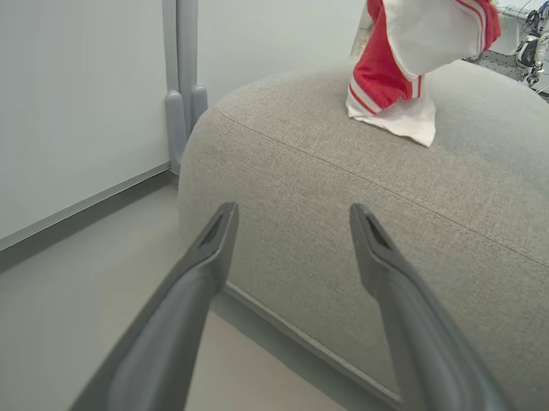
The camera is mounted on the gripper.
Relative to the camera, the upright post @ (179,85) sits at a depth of 58 cm.
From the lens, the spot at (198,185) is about 33 cm away.
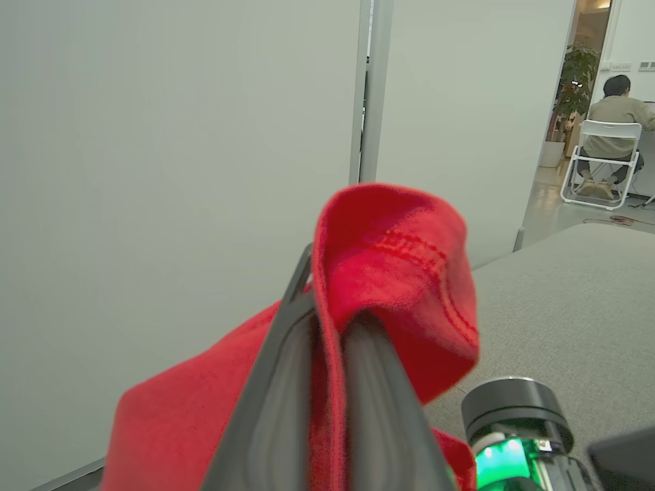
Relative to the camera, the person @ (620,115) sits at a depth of 257 cm.
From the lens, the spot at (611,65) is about 298 cm away.
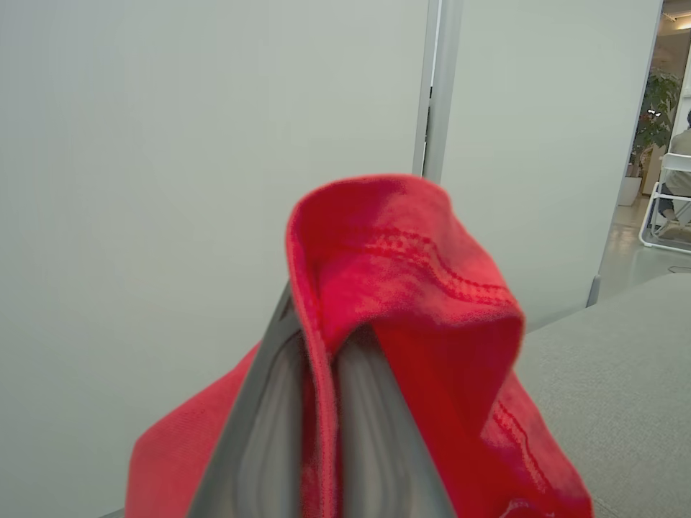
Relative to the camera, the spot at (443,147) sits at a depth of 73 cm.
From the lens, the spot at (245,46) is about 44 cm away.
